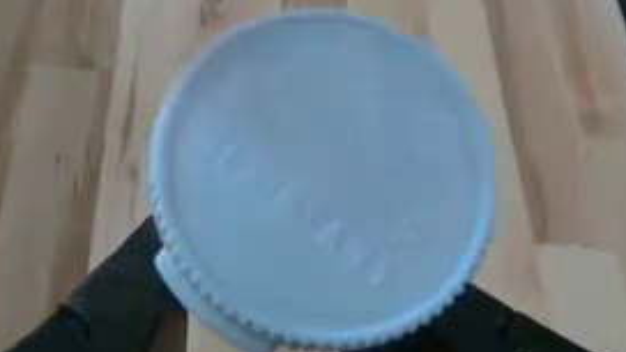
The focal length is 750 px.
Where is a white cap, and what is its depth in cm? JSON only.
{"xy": [321, 143], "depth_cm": 6.9}
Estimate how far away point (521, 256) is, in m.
0.375
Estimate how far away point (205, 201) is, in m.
0.068
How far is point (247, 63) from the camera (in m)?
0.072
